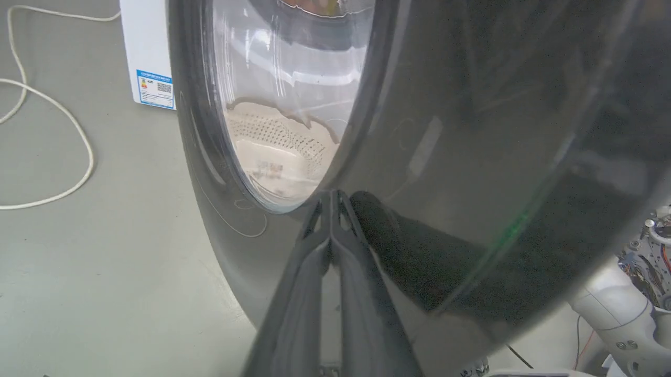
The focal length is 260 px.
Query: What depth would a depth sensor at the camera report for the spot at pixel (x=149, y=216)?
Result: Roughly 20.8 inches
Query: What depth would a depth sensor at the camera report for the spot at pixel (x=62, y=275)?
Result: Roughly 16.9 inches
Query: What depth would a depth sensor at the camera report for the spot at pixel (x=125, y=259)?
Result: Roughly 19.1 inches
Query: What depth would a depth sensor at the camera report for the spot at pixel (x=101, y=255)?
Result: Roughly 18.4 inches
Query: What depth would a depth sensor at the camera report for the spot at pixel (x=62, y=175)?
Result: Roughly 18.7 inches
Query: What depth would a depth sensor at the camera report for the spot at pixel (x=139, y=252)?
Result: Roughly 19.6 inches
